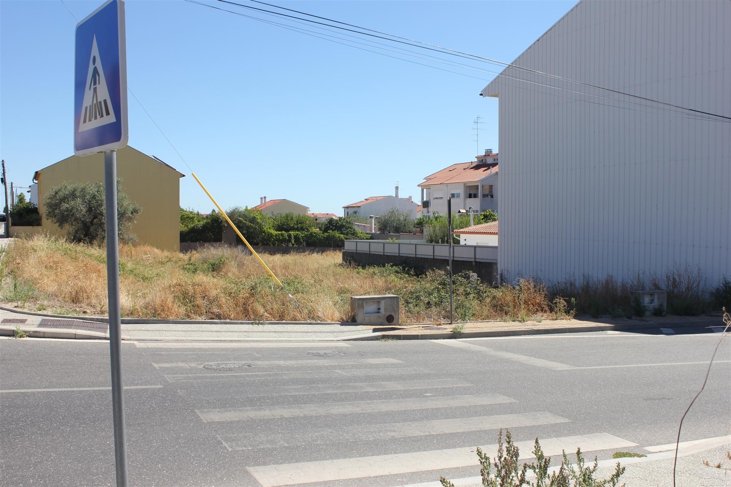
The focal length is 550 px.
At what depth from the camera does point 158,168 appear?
43531 millimetres

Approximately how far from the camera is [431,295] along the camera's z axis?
19.5 meters

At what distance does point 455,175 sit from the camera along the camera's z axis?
2657 inches

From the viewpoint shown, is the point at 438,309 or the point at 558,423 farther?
the point at 438,309

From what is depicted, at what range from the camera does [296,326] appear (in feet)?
44.1

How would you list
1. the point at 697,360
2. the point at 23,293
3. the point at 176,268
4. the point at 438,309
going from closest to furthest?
the point at 697,360
the point at 23,293
the point at 438,309
the point at 176,268

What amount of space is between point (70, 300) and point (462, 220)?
45.1 m

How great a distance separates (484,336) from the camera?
44.5 ft

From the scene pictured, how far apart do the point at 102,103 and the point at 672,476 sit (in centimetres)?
500

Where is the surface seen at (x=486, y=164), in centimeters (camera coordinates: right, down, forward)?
(1488, -981, 6800)

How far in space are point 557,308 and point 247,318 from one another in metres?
9.21

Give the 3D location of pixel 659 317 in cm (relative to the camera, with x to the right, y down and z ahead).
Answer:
(879, 221, 1645)

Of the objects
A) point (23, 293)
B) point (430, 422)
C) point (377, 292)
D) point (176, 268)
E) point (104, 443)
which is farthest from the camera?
point (176, 268)

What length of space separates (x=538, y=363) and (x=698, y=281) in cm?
1222

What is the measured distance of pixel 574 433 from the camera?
609 centimetres

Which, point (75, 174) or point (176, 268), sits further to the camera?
point (75, 174)

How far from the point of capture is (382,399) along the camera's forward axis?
722 cm

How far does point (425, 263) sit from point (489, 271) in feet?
17.7

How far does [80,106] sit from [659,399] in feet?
25.6

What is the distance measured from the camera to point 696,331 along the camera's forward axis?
49.0 feet

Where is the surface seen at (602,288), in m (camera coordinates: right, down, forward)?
(8.47, 1.60, 19.70)

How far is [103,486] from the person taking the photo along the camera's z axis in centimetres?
433
